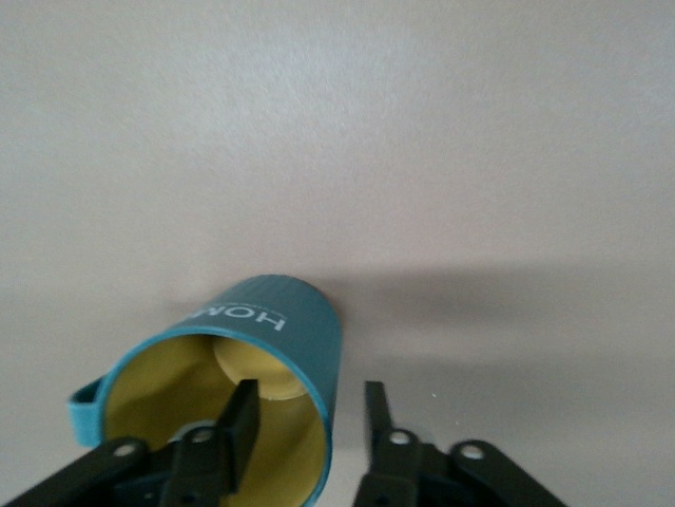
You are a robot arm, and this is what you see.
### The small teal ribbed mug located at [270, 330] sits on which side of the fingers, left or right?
left

